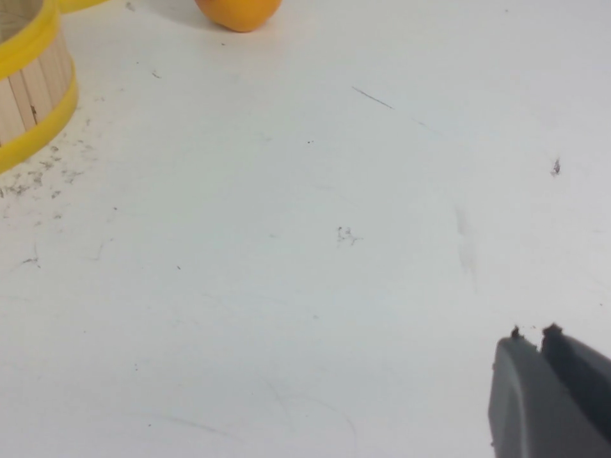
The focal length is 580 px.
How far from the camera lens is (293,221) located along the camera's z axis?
1.062 feet

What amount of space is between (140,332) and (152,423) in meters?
0.047

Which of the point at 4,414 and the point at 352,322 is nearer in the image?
the point at 4,414

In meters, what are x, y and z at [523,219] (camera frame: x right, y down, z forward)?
(0.124, -0.006, 0.332)

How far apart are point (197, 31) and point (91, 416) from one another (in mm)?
361

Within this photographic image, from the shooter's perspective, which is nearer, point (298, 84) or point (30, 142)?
point (30, 142)

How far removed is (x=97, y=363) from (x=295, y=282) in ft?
0.323

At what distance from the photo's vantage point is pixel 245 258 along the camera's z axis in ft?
0.990

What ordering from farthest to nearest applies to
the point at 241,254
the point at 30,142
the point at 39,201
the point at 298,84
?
the point at 298,84, the point at 30,142, the point at 39,201, the point at 241,254

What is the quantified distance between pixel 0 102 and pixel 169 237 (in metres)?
0.125

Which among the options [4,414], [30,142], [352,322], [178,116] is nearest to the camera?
[4,414]

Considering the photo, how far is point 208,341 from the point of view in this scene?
262mm

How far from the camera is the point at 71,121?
38.9cm

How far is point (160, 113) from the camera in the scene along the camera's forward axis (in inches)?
15.80

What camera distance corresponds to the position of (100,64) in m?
0.449

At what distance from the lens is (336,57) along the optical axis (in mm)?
474

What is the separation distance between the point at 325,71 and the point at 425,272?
21.8cm

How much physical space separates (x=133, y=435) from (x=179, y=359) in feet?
0.124

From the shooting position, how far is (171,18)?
516 millimetres

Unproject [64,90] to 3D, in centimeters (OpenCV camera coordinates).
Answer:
(-15.7, -9.0, 38.3)

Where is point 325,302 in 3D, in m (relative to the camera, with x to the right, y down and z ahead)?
(0.010, 0.036, 0.282)

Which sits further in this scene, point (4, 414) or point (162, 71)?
point (162, 71)

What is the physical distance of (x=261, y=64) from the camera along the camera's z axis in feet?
1.502
